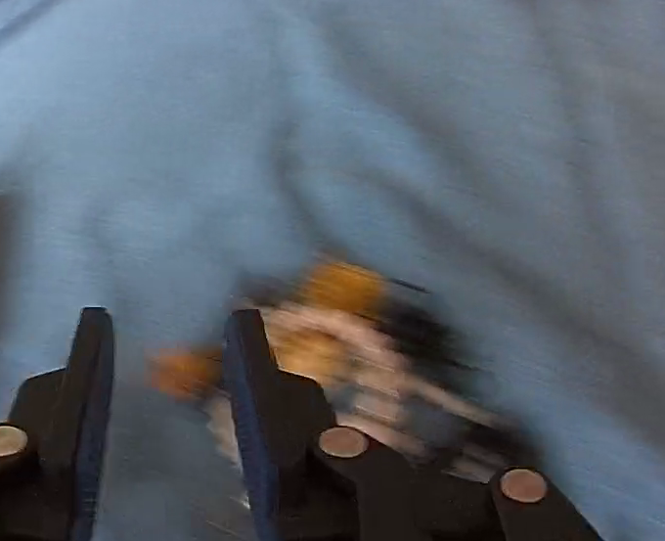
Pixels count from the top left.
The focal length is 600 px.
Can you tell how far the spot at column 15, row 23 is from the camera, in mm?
472 mm.
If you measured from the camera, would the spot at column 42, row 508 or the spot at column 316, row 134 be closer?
The spot at column 42, row 508.
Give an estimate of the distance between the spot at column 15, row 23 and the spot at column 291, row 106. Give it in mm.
353 mm.
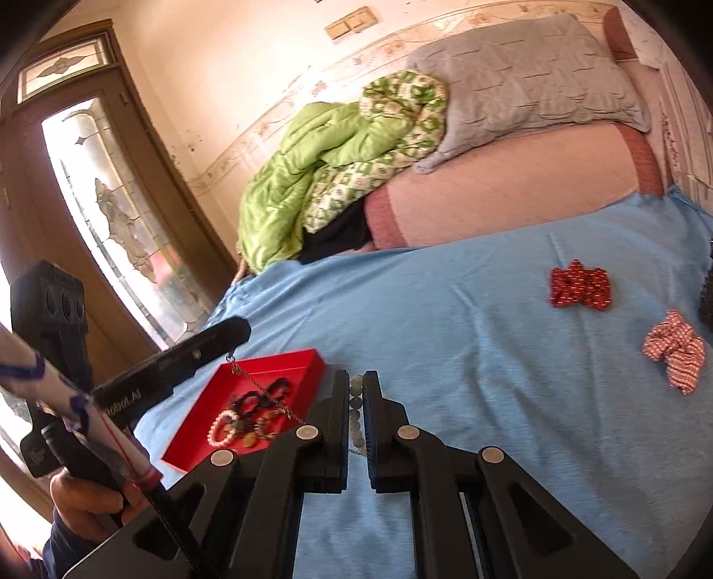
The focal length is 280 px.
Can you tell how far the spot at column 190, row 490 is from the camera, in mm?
48 mm.
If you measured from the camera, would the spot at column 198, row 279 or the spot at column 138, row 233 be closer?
The spot at column 138, row 233.
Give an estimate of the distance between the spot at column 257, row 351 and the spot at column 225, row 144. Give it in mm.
1023 mm.
